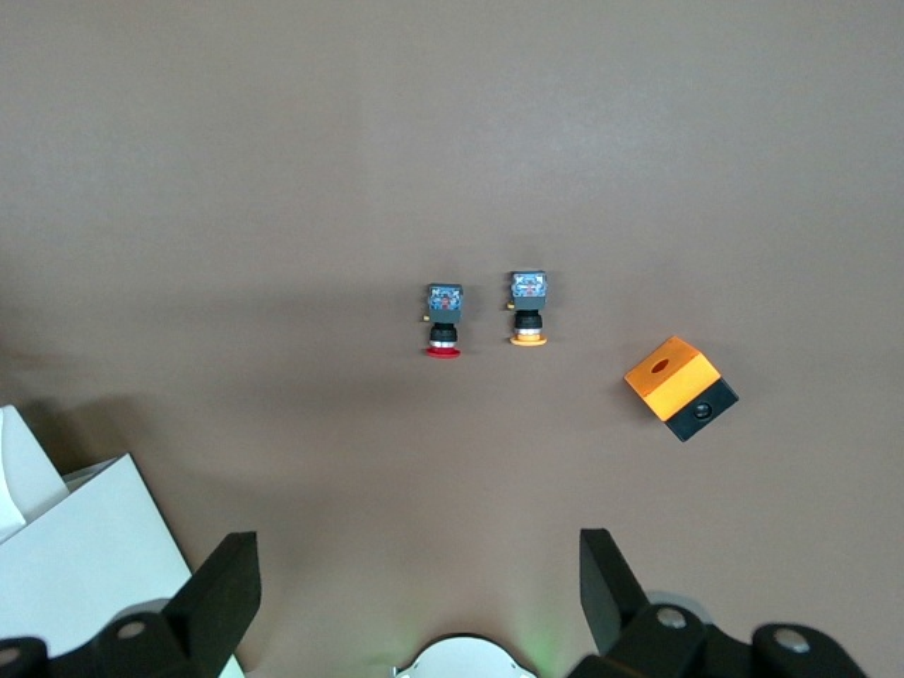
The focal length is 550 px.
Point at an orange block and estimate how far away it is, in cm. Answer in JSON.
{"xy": [675, 373], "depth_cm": 53.5}
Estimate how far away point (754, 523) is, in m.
0.650
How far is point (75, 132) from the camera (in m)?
0.565
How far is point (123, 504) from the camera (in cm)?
60.4
